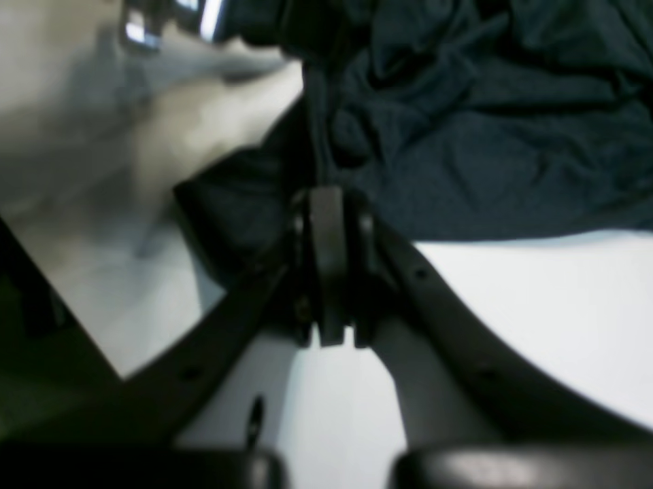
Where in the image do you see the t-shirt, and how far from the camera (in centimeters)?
(519, 136), 24.5 centimeters

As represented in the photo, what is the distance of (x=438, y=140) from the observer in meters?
0.238

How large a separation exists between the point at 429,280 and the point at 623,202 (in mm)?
241

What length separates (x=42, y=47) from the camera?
0.763 feet

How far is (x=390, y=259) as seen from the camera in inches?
3.52

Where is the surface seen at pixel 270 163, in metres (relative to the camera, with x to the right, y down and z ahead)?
(-0.031, -0.046, 0.212)

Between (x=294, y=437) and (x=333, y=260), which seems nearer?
(x=333, y=260)

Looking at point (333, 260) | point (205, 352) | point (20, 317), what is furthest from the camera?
point (20, 317)

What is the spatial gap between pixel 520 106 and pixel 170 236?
9.50 inches

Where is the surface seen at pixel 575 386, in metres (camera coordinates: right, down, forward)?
(0.141, 0.081, 0.204)

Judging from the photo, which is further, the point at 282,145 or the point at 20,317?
the point at 20,317

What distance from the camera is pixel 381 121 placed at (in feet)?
0.767

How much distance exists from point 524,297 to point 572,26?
199 mm

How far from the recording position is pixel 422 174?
0.231 metres

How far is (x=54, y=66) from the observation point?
0.754 ft

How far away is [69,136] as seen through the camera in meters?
0.218

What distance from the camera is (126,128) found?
0.731ft

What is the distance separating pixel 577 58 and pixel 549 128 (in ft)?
0.192
